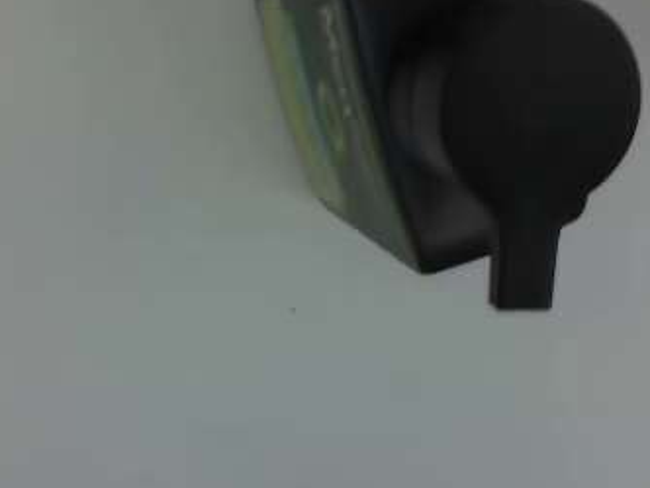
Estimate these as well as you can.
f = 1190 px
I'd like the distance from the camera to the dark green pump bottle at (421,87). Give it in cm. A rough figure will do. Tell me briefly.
20 centimeters.
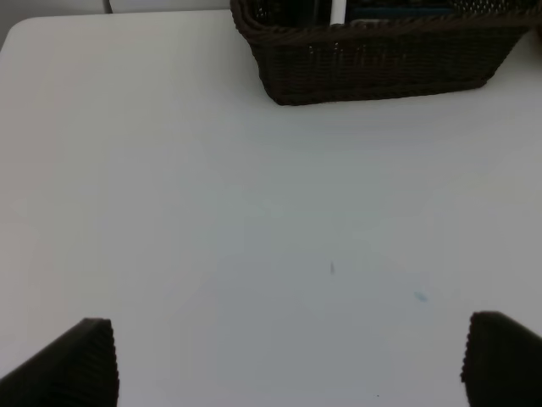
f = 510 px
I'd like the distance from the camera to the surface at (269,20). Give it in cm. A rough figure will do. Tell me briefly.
56 centimeters.
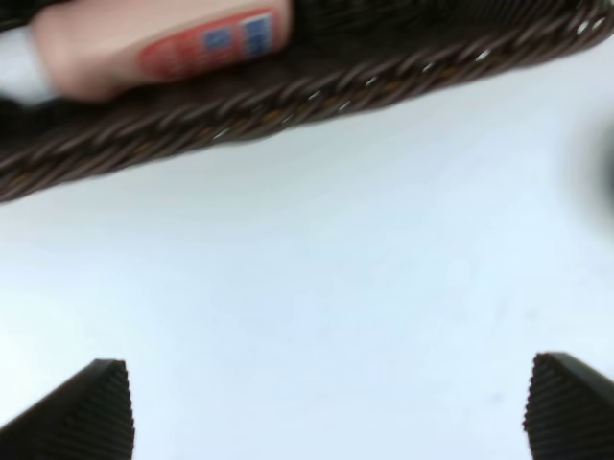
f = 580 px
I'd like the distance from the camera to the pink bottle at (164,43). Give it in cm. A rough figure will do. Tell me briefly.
23 centimeters.
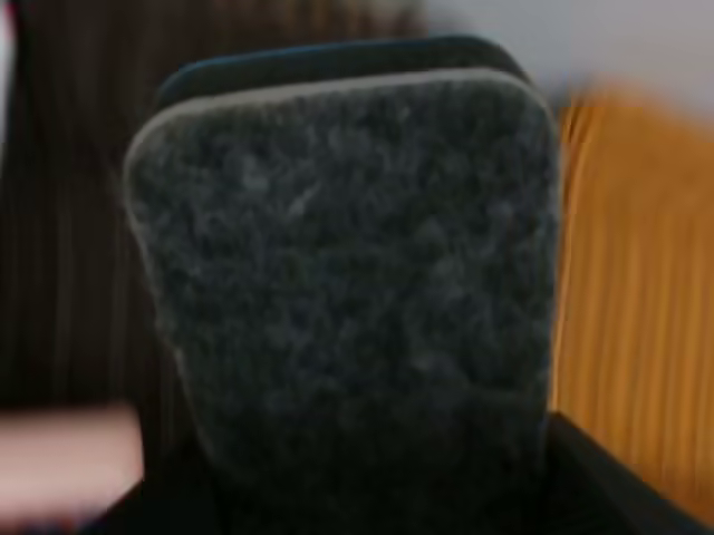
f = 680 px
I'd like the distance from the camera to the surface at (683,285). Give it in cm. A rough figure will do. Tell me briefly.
40 centimeters.
